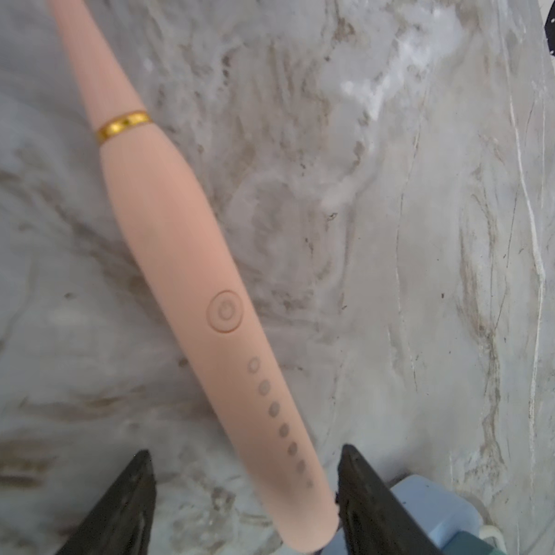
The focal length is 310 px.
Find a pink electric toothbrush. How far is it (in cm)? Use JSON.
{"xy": [156, 193], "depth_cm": 7.5}
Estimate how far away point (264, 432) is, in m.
0.093
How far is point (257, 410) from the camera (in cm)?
9.1
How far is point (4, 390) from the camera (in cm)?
7.7
